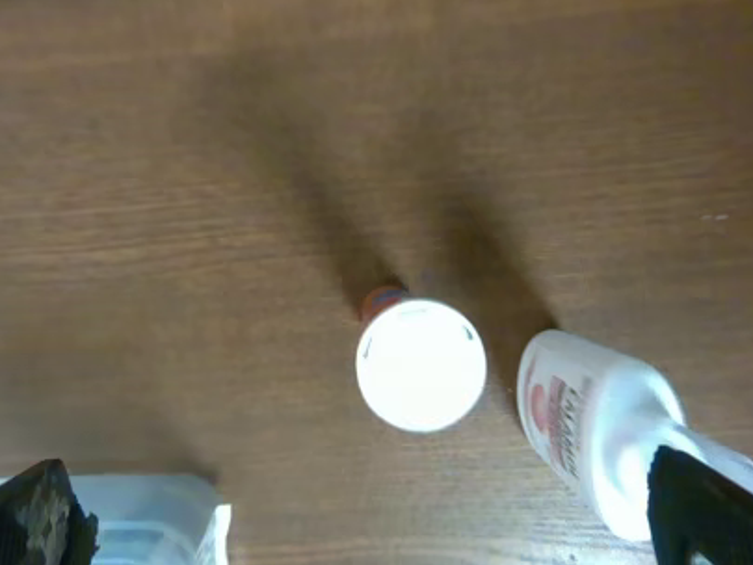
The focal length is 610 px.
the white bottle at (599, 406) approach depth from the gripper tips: 9 centimetres
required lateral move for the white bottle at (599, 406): right
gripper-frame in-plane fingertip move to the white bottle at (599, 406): right by 9 centimetres; down by 5 centimetres
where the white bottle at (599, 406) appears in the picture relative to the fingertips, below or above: above
